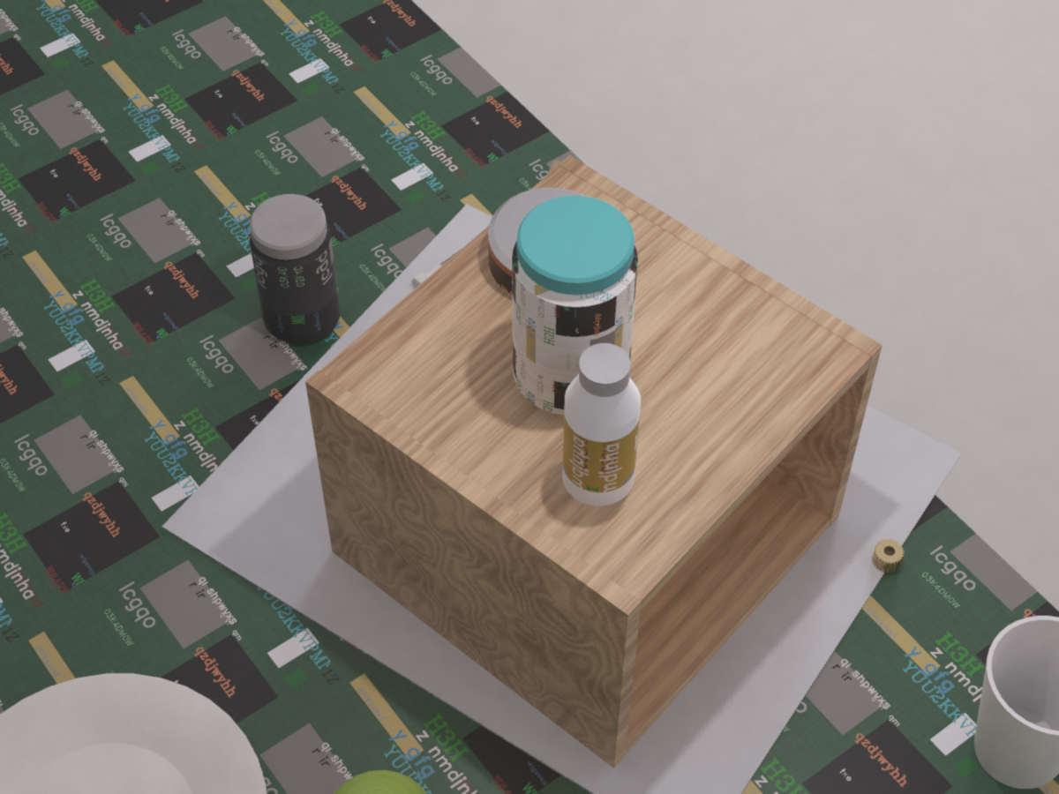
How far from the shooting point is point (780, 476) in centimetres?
137.8

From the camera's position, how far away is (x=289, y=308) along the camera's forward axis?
1.444 metres

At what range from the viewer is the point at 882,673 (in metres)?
1.306

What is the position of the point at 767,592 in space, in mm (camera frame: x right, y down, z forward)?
(175, 144, 1335)

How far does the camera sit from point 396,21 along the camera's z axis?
1.723 meters

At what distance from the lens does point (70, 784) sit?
1248 mm

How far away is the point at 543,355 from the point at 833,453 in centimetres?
28.6

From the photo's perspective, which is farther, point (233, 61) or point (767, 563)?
point (233, 61)

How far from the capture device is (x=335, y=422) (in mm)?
1204

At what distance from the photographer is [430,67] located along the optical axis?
1685 mm

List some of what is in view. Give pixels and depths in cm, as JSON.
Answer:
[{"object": "gear", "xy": [888, 556], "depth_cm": 134.6}]

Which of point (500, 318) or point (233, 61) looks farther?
point (233, 61)

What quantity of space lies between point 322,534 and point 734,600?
1.029 feet

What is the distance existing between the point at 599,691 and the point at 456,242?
0.498 metres

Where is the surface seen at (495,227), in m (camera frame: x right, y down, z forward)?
(-0.023, -0.115, 1.231)

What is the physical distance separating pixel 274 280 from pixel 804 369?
1.458 ft

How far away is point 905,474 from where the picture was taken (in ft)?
4.620

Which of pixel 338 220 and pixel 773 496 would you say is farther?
pixel 338 220
